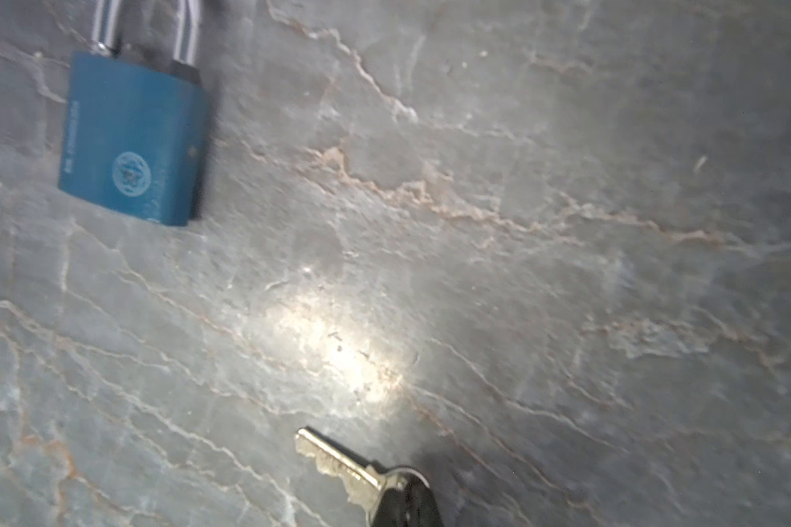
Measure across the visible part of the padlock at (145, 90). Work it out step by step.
Physical size ≈ 3.6 cm
Opposite edges: (69, 82), (207, 97)
Size in the image = √((207 - 69)² + (97 - 82)²) = 139 px
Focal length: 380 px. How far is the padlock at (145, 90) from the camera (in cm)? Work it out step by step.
Depth = focal length × physical size / size in the image = 380 × 3.6 / 139 = 9.8 cm
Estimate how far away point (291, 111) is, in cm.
10.1
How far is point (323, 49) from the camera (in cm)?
9.7
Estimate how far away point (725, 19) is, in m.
0.078
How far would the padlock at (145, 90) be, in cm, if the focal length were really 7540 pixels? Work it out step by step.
Depth = focal length × physical size / size in the image = 7540 × 3.6 / 139 = 195.3 cm
